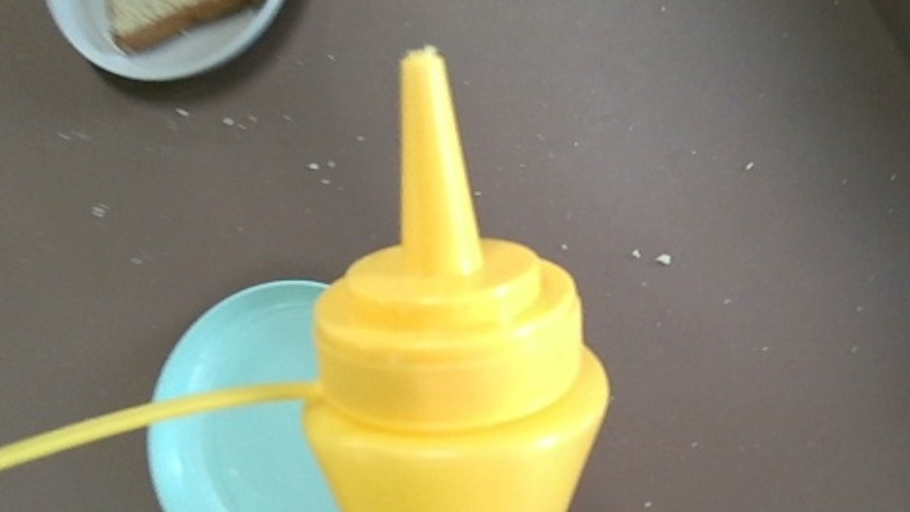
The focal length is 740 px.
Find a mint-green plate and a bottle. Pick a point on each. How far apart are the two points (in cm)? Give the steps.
Mint-green plate: pixel (237, 478), depth ≈ 49.4 cm
Bottle: pixel (452, 421), depth ≈ 9.8 cm
Gap across the image ≈ 20.9 cm
Depth gap = 49.4 - 9.8 = 39.6 cm
Straight-line distance = sqrt(gap across the image^2 + depth gap^2) = sqrt(20.9^2 + 39.6^2) = 44.8 cm
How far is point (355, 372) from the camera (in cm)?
9.9
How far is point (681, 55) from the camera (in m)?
0.468
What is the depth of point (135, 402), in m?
0.517
